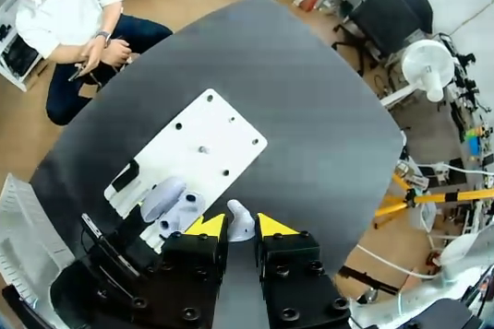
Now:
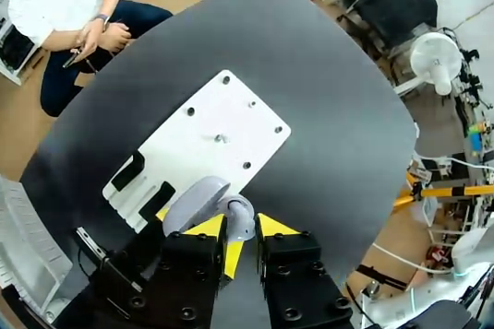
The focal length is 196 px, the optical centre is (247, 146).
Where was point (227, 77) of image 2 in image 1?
[211, 96]
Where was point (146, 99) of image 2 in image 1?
[141, 115]
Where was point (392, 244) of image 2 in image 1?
[390, 250]
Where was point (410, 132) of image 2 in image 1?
[395, 140]
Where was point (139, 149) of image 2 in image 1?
[135, 158]
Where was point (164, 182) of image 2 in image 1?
[155, 186]
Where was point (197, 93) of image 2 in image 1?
[184, 110]
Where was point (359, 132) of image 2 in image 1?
[338, 142]
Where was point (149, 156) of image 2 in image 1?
[143, 163]
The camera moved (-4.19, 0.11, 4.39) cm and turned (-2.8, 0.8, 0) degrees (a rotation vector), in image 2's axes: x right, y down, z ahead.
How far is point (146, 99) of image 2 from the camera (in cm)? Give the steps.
In image 1: (141, 115)
Lens distortion: too large to triangulate
Estimated depth ≈ 28.9 cm
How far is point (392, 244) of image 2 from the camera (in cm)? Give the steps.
In image 1: (390, 250)
Lens distortion: too large to triangulate
Estimated depth ≈ 128.4 cm
